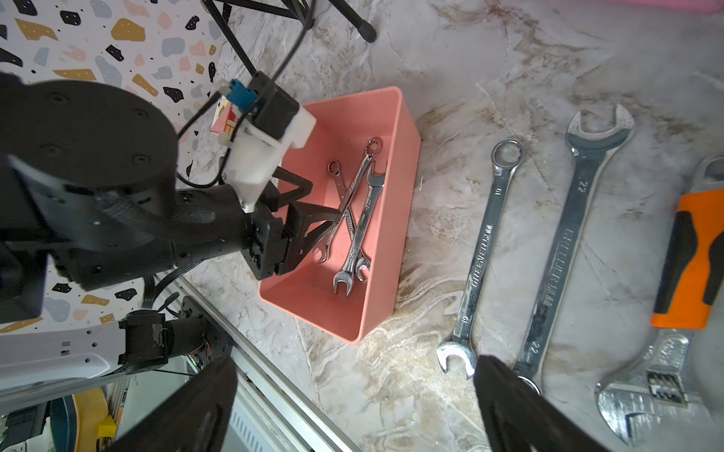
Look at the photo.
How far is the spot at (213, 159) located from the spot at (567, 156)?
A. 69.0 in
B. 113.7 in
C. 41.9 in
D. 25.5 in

D.

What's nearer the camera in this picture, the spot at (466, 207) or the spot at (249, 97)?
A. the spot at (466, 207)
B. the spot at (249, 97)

B.

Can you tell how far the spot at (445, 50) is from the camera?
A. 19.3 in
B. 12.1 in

B.

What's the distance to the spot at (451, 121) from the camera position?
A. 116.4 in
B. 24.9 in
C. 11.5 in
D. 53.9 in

C.

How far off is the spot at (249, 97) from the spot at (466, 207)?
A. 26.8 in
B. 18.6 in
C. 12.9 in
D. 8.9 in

D.

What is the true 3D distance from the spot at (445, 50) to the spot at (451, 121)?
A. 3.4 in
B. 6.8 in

A.

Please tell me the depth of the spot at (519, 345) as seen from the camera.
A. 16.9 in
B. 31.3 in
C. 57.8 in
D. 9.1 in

D.

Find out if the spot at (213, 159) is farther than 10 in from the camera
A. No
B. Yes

B.

